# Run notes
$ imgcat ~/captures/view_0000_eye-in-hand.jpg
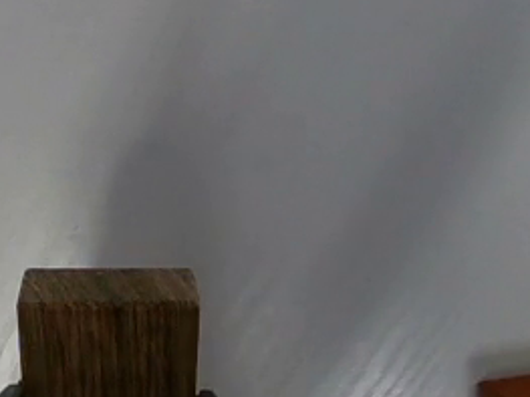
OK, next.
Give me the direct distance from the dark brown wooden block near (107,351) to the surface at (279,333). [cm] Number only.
5.4
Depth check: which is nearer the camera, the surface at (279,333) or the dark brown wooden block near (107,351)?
dark brown wooden block near (107,351)
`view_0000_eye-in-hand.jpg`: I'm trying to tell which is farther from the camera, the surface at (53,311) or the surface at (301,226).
surface at (301,226)
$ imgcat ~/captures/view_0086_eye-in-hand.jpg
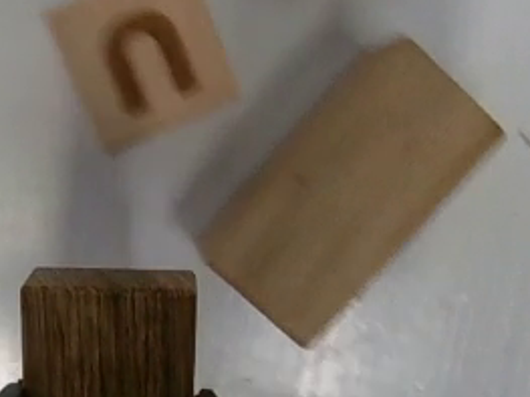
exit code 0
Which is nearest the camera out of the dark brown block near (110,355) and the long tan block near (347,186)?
dark brown block
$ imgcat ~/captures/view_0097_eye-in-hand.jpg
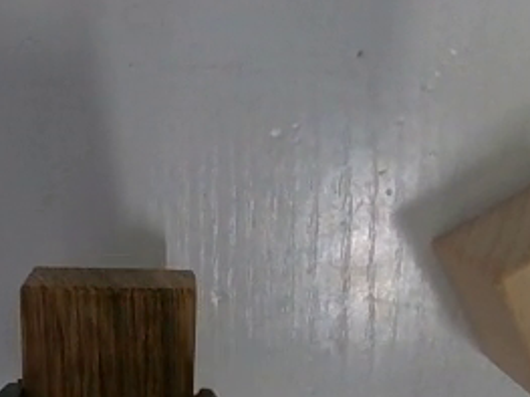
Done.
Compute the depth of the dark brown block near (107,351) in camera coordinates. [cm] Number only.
13.0
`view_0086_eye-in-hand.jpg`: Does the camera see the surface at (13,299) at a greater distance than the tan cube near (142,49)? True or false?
True.
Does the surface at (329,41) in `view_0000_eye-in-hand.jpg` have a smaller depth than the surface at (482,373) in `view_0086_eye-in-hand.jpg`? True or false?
True.
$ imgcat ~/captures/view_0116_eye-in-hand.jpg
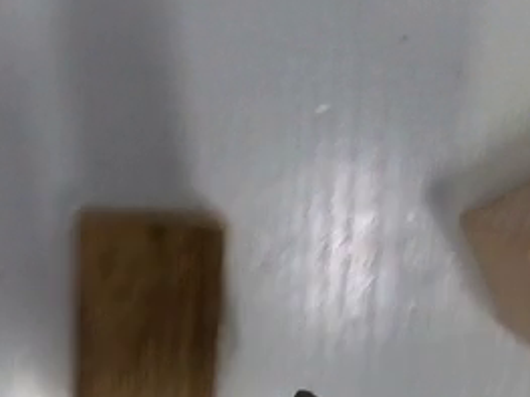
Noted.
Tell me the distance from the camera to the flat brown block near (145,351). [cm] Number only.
15.4
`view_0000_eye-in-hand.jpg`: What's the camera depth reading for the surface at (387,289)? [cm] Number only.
17.2
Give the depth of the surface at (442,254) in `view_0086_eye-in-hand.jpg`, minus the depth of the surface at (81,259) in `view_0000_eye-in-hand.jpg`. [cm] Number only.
3.2
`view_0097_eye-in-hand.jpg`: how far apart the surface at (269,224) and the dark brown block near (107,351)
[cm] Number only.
4.4
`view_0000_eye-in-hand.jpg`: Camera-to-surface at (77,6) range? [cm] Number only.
16.3
